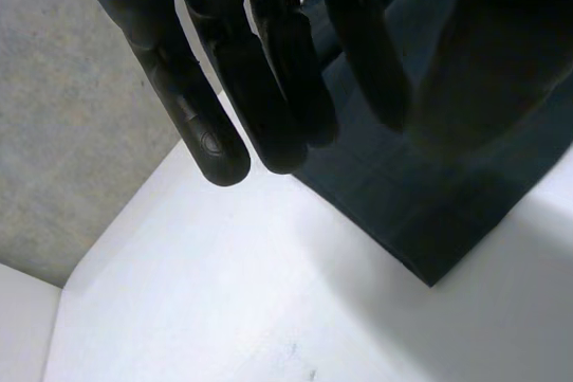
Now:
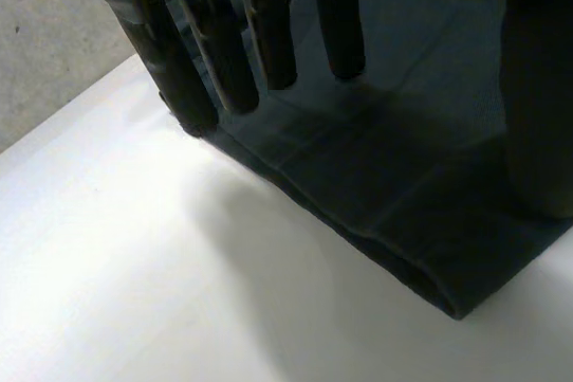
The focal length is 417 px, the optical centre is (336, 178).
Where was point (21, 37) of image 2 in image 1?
[147, 91]
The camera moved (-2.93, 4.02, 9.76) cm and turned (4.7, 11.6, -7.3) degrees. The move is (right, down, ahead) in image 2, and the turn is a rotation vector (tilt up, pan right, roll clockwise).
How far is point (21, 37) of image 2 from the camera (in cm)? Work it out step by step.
Match in image 1: (147, 91)
Lens distortion: small
Corrected for the turn = (147, 91) rotated by (-4.7, -11.6, 7.3) degrees = (51, 87)
Parallax in y = 87 - 37 = 50 px
Pixels from centre = 87 - 178 = -91 px
Depth = (focal length × move down - pixels from centre × move ahead) / parallax = (417 × 4.02 - (-91) × 9.76) / 50 = (1676.34 - (-888.16)) / 50 = 2564.5 / 50 = 51.3 cm
